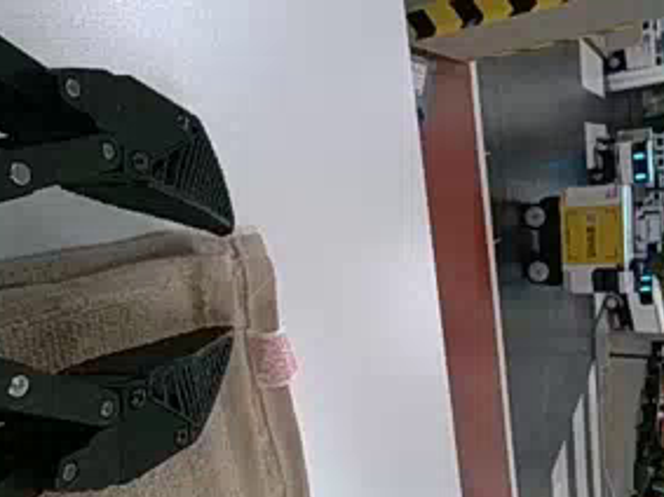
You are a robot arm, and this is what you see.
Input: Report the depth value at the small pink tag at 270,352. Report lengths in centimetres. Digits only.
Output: 21.9
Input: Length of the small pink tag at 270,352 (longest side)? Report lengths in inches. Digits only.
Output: 1.0
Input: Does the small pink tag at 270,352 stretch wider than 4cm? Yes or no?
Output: no
